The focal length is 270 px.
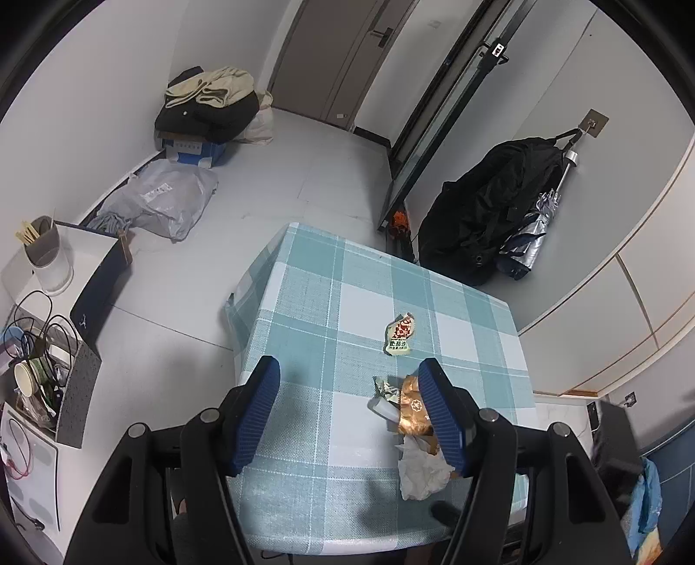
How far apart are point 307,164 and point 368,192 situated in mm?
386

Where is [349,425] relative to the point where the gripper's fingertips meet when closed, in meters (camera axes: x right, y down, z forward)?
(0.003, 0.086, 0.099)

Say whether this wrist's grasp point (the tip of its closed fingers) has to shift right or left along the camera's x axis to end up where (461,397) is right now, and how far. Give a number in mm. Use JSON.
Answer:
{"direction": "right", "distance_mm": 40}

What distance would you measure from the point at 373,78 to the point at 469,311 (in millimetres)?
2239

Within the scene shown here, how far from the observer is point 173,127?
71.8 centimetres

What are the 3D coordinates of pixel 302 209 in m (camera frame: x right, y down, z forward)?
(-0.189, -0.374, 1.100)

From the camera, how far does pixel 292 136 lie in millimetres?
1569

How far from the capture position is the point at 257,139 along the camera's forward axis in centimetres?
128.0

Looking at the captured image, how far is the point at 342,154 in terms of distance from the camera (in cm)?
165.3

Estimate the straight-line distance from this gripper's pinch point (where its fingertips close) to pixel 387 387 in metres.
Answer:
0.147

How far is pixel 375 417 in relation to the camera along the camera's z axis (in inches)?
9.65

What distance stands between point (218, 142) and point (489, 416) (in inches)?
45.19

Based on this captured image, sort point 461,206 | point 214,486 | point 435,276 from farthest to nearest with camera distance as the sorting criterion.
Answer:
point 461,206 > point 435,276 > point 214,486

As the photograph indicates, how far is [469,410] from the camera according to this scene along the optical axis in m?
0.074

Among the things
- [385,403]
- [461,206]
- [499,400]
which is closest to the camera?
[385,403]

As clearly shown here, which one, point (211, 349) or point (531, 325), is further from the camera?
point (211, 349)

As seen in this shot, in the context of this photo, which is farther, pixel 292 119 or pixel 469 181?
pixel 292 119

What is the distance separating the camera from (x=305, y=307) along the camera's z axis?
0.943ft

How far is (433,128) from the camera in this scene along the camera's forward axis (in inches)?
41.34

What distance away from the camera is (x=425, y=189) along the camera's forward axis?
1124mm

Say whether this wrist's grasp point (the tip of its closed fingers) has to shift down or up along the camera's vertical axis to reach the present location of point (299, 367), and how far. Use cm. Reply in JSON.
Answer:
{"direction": "down", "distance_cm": 3.3}

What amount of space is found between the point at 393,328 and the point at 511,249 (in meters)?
0.364

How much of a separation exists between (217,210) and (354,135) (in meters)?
1.658

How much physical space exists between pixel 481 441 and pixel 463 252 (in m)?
0.549

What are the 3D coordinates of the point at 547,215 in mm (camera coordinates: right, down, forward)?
(423, -171, 430)

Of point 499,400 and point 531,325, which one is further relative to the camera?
point 531,325

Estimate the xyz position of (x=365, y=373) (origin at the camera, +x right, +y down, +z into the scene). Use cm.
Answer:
(2.0, 8.0, 27.1)
